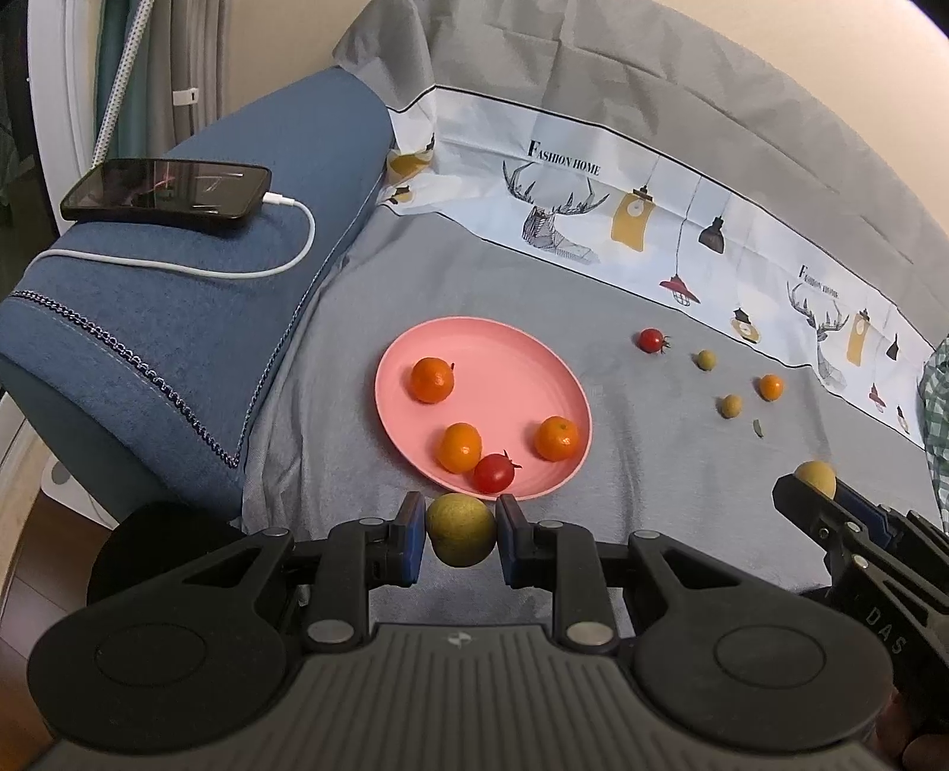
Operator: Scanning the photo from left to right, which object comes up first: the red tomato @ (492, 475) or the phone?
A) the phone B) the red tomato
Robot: A
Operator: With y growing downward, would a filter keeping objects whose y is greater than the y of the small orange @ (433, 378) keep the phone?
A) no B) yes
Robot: A
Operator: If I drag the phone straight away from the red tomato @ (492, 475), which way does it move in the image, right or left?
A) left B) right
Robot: A
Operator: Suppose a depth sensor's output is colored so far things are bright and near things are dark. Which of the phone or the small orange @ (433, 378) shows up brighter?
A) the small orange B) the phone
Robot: A
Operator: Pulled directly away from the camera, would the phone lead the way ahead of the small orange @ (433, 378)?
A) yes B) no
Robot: B
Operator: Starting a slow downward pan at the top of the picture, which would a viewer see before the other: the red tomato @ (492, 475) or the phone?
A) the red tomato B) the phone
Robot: B
